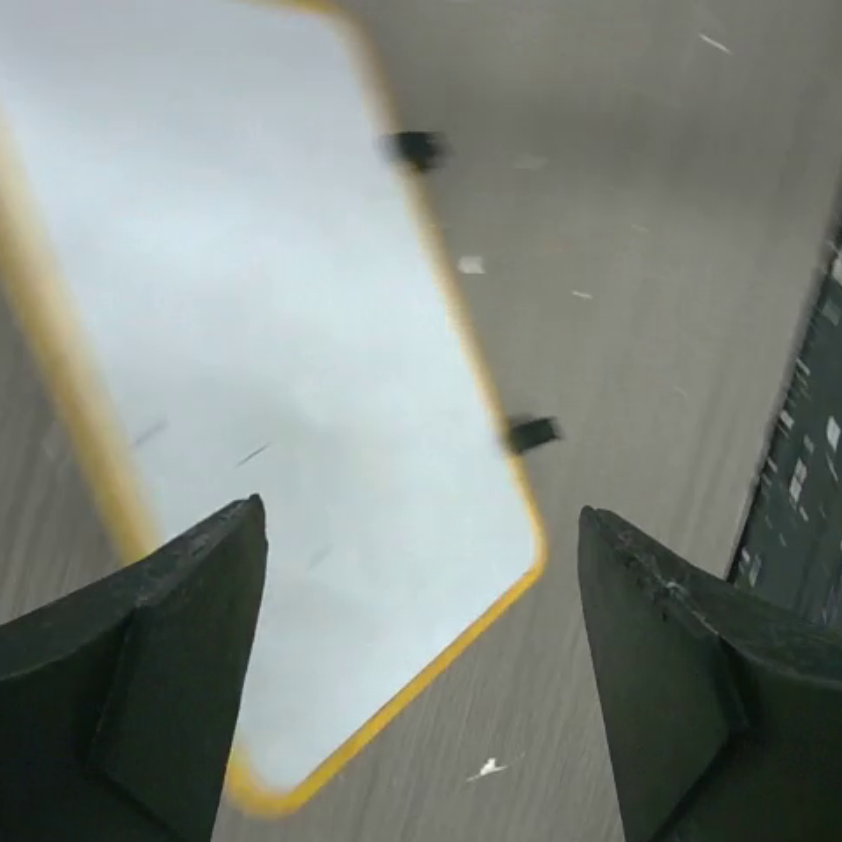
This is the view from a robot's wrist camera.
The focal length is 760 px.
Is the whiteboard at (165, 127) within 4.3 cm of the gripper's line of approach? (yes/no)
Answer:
no
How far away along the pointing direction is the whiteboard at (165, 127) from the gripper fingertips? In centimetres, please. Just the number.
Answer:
15.2
